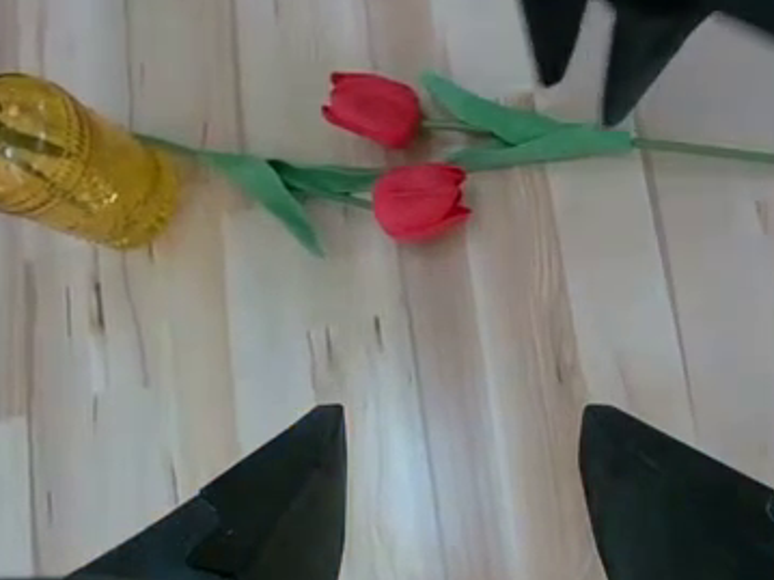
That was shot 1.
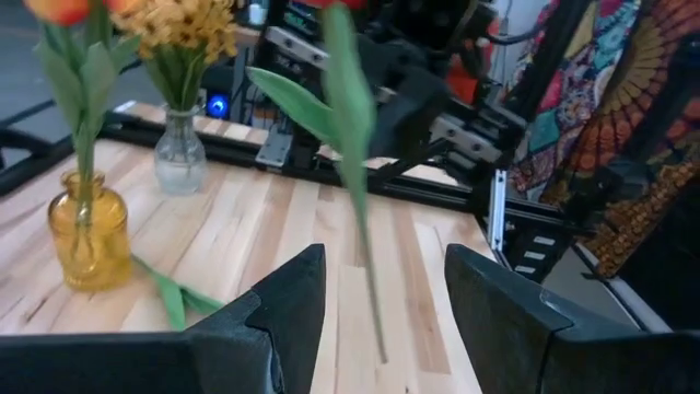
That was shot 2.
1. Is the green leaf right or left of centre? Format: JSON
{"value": "left"}
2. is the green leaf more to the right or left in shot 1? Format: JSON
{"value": "right"}
